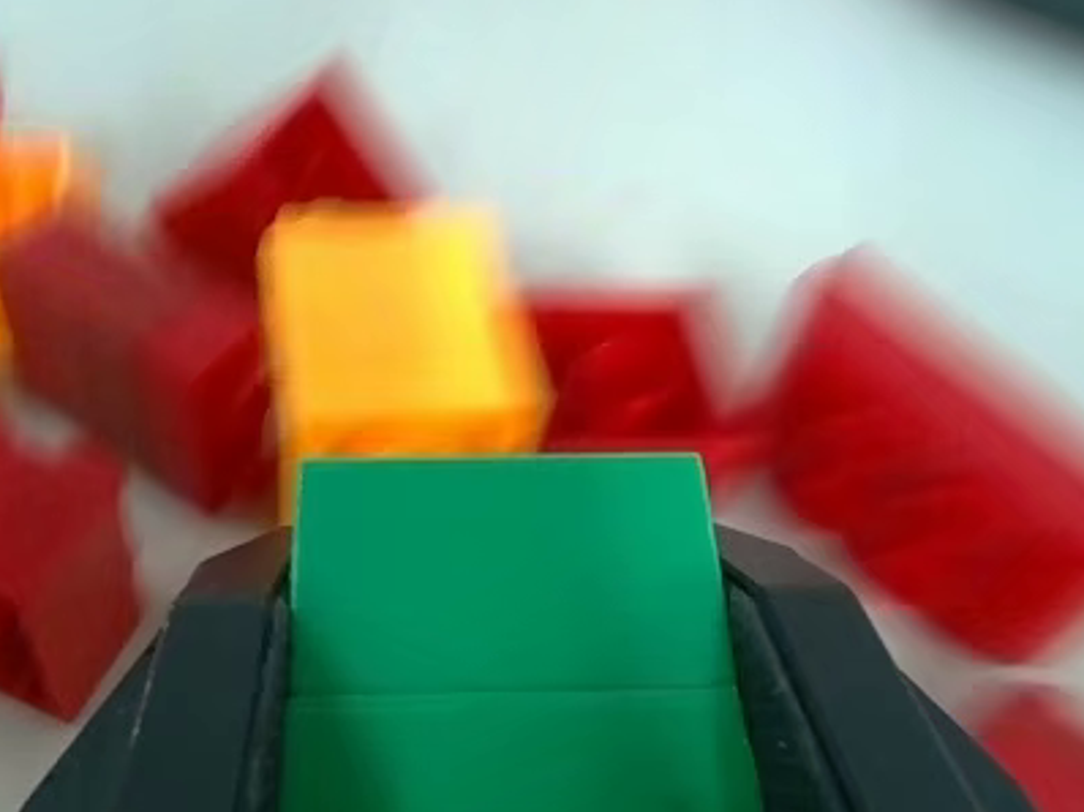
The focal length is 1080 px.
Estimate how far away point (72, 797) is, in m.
0.063
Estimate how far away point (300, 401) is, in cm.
14.2
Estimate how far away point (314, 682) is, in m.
0.076
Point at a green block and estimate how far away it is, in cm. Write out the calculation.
Location: (507, 570)
Edges: (293, 579), (717, 570)
Size in the image = sqrt((717 - 293)^2 + (579 - 570)^2) = 424 px
True size: about 3.2 cm
Distance from the camera = focal length * true size / size in the image = 1080 * 3.2 / 424 = 8.2 cm
